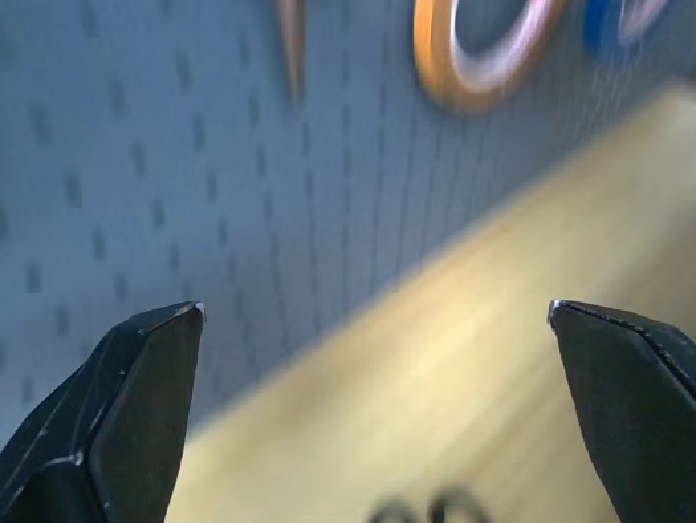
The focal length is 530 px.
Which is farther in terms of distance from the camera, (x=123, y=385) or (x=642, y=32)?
(x=642, y=32)

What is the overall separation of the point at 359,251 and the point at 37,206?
174 mm

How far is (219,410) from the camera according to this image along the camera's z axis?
0.922 ft

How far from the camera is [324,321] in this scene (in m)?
0.314

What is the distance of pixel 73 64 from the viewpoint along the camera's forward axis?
0.488 ft

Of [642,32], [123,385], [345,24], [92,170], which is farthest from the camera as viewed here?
[642,32]

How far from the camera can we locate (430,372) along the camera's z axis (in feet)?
0.959

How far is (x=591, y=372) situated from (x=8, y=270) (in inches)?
6.79

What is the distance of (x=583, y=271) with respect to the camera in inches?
13.39

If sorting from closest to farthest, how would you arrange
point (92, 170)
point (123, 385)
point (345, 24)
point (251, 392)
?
point (123, 385) → point (92, 170) → point (345, 24) → point (251, 392)

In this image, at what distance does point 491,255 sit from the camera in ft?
1.153

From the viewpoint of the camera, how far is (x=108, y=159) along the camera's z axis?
0.171 meters

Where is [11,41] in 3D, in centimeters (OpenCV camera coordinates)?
(-8.9, -5.8, 13.6)

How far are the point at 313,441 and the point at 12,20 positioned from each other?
8.51 inches

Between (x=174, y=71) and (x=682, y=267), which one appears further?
(x=682, y=267)

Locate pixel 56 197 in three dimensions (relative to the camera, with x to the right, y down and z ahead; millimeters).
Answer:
(-94, -21, 166)

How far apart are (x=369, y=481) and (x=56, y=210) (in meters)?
0.183

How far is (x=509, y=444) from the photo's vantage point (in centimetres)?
26.2

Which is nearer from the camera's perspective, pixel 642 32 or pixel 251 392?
pixel 251 392

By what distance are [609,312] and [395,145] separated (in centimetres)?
18.9

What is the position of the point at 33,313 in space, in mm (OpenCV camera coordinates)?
(-112, 19, 182)

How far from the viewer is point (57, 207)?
0.168 m

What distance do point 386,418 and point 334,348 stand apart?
0.171 feet
